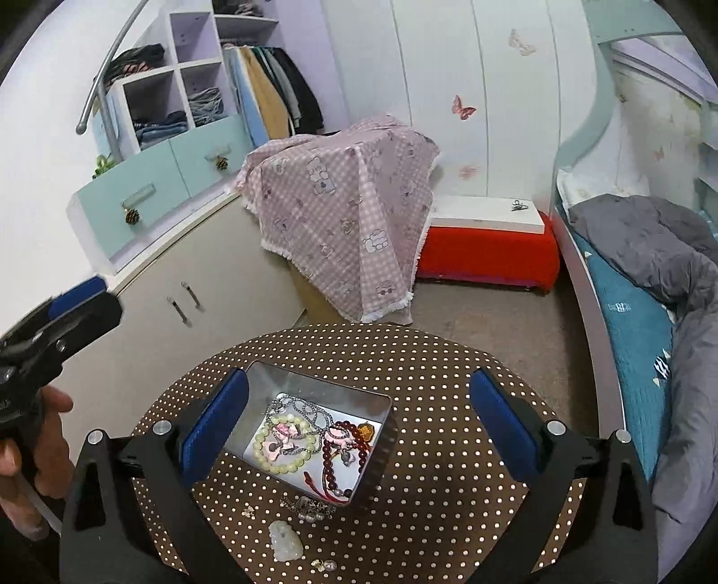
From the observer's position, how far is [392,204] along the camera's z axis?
3.043ft

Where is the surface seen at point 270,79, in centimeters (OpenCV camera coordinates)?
(-38.1, -93.4, 90.7)

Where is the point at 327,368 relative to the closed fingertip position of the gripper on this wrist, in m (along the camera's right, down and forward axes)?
(-0.036, 0.051, 0.185)

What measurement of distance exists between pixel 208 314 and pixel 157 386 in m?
0.303

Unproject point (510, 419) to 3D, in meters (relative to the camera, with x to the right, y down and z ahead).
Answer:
(0.050, 0.041, 0.073)

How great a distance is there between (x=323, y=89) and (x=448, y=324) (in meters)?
1.338

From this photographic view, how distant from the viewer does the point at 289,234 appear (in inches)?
40.50

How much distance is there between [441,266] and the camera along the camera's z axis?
4.330ft

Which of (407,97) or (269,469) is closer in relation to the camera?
(269,469)

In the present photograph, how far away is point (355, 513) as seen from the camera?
182mm

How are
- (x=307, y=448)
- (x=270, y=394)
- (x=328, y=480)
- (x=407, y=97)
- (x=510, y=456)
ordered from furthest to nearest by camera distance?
(x=407, y=97) → (x=270, y=394) → (x=307, y=448) → (x=328, y=480) → (x=510, y=456)

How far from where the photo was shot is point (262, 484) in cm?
21.1

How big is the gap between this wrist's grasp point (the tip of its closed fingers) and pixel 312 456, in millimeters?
164

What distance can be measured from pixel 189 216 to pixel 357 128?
2.782 ft

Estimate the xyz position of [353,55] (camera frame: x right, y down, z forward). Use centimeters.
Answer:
(-1.7, -122.0, 103.5)

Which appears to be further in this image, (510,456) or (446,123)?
(446,123)

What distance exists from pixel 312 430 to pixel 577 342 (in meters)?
1.242

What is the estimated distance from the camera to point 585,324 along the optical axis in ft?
2.370

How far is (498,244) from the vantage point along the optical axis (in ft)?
3.715

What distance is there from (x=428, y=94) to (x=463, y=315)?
1107 millimetres

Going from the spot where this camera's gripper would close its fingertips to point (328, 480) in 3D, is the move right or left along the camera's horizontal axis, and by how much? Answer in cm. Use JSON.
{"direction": "left", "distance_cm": 2.7}

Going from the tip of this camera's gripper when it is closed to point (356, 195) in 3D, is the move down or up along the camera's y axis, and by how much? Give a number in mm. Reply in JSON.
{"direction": "up", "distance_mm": 335}

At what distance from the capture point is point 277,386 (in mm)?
279

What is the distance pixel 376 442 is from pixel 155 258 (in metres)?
0.779

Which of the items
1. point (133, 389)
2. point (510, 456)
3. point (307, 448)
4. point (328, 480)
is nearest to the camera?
point (510, 456)

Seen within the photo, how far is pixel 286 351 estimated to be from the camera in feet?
1.141

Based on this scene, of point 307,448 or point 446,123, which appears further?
point 446,123
